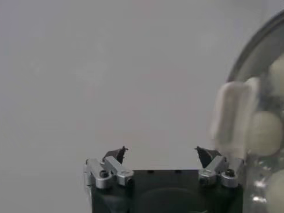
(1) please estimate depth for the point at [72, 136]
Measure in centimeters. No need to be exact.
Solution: 53
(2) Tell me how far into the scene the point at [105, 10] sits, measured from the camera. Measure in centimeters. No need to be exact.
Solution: 57
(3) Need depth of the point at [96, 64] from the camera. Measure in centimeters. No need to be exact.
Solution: 55
